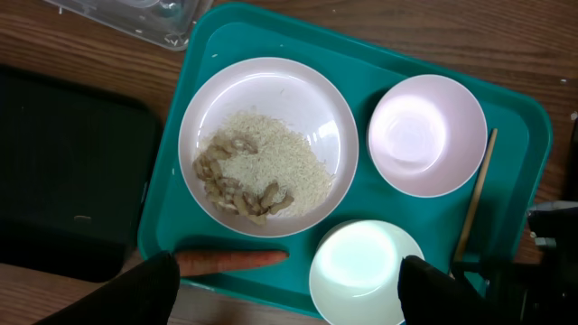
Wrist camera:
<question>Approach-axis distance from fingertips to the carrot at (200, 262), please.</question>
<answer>15cm.</answer>
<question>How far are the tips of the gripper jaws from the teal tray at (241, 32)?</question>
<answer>28cm.</answer>
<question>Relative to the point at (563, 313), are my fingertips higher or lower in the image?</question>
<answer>Higher.</answer>
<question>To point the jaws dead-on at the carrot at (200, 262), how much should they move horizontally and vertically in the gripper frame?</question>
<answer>Left: 9cm / down: 15cm.</answer>
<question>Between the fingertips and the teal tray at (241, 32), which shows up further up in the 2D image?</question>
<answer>The teal tray at (241, 32).</answer>
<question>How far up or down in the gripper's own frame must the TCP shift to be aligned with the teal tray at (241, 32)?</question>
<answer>Up: 6cm.</answer>
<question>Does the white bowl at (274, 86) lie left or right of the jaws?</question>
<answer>Left.</answer>
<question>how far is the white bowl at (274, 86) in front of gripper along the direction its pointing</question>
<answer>25cm.</answer>
